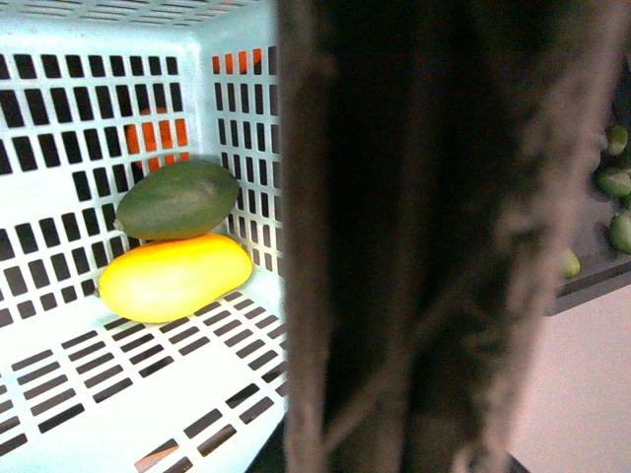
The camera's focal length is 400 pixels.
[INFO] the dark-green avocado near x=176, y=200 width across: 5.3 cm
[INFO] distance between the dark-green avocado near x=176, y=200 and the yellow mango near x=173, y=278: 5.5 cm
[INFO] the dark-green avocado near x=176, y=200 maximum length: 8.8 cm
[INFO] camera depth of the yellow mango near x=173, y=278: 27.8 cm
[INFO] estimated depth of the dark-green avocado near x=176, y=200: 26.9 cm
